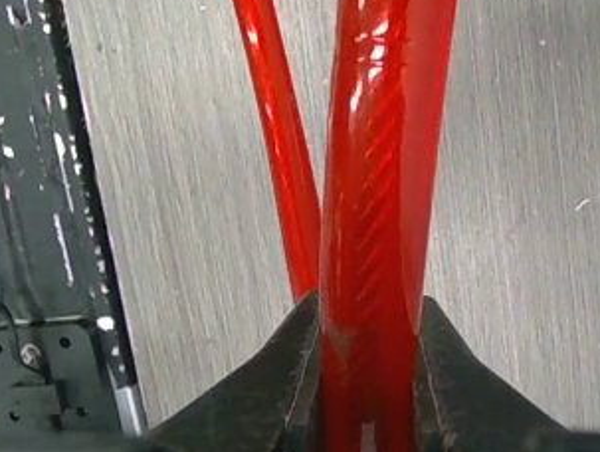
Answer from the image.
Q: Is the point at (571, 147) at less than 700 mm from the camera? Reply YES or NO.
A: YES
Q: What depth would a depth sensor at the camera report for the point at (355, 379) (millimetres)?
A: 106
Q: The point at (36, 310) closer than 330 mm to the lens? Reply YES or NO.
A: NO
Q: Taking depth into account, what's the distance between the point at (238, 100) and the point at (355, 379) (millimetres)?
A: 291
